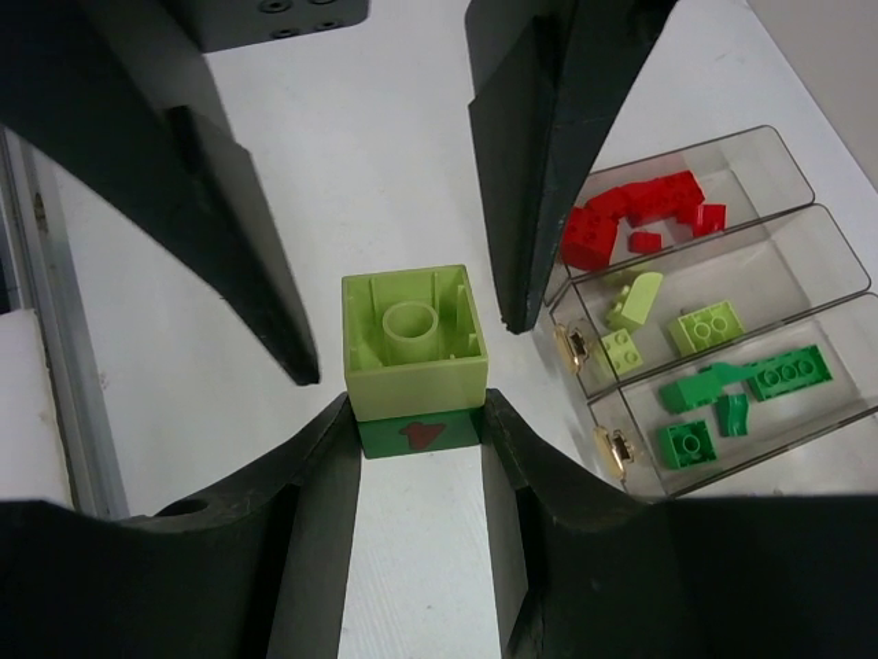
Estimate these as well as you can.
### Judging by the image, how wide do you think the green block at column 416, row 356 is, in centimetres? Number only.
3.4

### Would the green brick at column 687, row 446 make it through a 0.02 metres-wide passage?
No

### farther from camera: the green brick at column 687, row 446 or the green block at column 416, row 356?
green brick

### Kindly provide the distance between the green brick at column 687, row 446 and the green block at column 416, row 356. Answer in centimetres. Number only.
34.7

